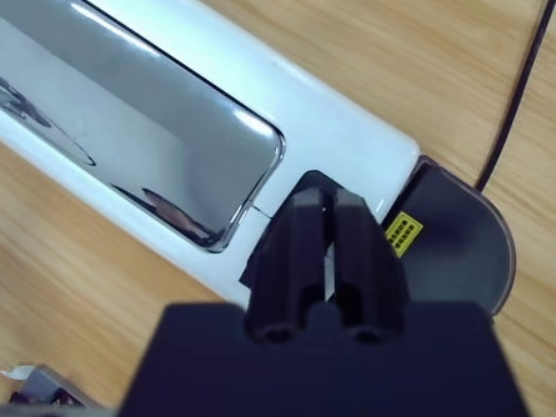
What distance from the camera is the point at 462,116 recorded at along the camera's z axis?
1.009 ft

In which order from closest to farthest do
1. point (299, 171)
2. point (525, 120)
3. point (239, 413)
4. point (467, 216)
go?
point (239, 413), point (299, 171), point (467, 216), point (525, 120)

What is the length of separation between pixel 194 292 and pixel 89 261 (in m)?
0.114

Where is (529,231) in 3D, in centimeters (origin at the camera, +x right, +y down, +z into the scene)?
(22.0, 2.0, 30.2)

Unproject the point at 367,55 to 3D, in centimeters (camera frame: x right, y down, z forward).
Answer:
(7.9, -13.5, 32.2)

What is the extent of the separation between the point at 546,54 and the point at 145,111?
325mm

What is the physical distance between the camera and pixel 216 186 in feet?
0.422

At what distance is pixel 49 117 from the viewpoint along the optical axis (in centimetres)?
14.4

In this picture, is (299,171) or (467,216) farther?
(467,216)

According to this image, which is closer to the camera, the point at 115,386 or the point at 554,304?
the point at 554,304

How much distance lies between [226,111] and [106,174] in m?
0.050

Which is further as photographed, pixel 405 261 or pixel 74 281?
pixel 74 281

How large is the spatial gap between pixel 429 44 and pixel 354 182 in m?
0.254

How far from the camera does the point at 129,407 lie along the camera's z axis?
4.7 centimetres

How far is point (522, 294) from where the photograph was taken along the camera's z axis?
0.307 metres

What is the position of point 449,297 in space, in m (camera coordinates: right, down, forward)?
(0.079, 0.042, 0.164)

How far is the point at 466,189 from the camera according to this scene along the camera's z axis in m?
0.158

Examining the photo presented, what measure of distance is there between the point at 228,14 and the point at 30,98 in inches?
9.81

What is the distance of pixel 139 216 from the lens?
0.142 m

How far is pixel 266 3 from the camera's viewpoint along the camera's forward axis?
339mm

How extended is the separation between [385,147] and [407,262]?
0.065m

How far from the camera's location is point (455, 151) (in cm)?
31.1

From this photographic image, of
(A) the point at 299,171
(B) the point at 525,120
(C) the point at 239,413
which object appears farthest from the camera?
(B) the point at 525,120
